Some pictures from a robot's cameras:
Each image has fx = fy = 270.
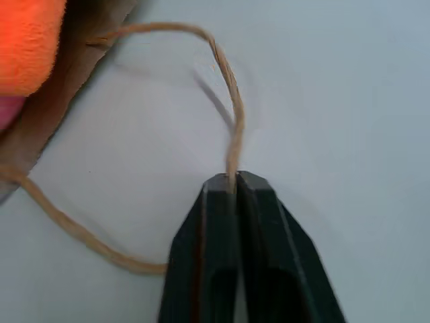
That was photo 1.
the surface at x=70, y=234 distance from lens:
9.3 centimetres.
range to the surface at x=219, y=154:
10.5 centimetres.
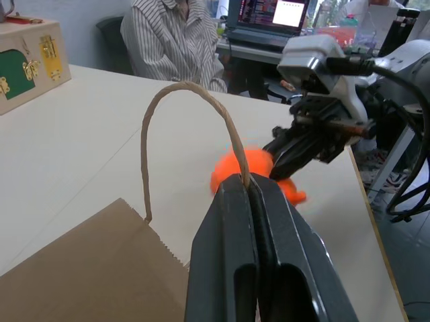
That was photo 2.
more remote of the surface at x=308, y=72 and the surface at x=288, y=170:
The surface at x=288, y=170.
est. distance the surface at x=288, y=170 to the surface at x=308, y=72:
8.4 centimetres.
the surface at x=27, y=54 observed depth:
59.9 centimetres.
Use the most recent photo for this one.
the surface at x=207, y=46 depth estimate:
101.8 centimetres.
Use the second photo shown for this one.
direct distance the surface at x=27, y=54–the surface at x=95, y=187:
42.5 centimetres.
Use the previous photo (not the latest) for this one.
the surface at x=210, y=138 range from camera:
10.9 centimetres.
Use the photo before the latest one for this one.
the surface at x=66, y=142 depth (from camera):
11.1 centimetres.
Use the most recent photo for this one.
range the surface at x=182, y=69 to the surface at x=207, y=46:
13.7 centimetres.
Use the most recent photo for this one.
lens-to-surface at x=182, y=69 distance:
99.1 centimetres.
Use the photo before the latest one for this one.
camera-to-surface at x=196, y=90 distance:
11.8 centimetres.
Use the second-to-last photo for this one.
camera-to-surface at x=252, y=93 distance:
11.7 centimetres.
